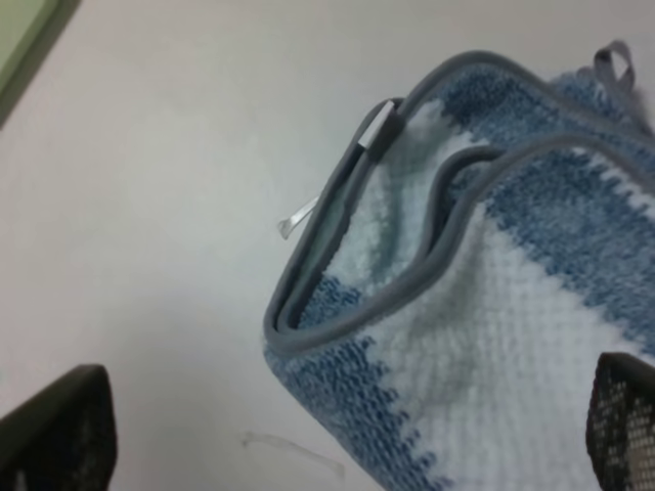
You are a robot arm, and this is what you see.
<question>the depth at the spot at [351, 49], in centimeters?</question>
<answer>33.6</answer>
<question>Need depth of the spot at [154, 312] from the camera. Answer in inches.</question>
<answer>12.8</answer>
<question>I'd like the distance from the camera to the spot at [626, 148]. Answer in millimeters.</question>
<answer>244</answer>
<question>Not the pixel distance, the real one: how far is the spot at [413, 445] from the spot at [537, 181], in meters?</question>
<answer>0.111</answer>
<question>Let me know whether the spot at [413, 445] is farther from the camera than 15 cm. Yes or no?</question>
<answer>yes</answer>
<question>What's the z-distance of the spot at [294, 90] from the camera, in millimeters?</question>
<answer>338</answer>
